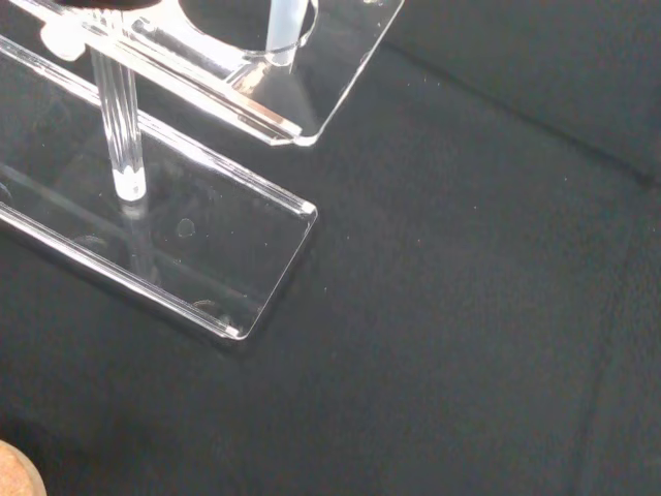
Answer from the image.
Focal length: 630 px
What's the depth of the surface at (212,173) in this frame? (in cm) Use a full sentence.
Looking through the camera, the surface at (212,173) is about 38.5 centimetres away.

I need to know: is the surface at (602,348) over 20 centimetres from the camera?
yes

Please tell me the depth of the surface at (279,169) as seen from the camera. (in cm) Use a full sentence.
The surface at (279,169) is at a depth of 39.8 centimetres.

Would you say the surface at (444,314) lies more than 26 centimetres from where the camera is?
yes

The surface at (279,169) from the surface at (363,386), distance? (in cm) Use a full sentence.
The straight-line distance between the surface at (279,169) and the surface at (363,386) is 14.4 centimetres.

So how far away from us is the surface at (596,381) in this picture? (in cm) Use a full sentence.
The depth of the surface at (596,381) is 38.8 centimetres.

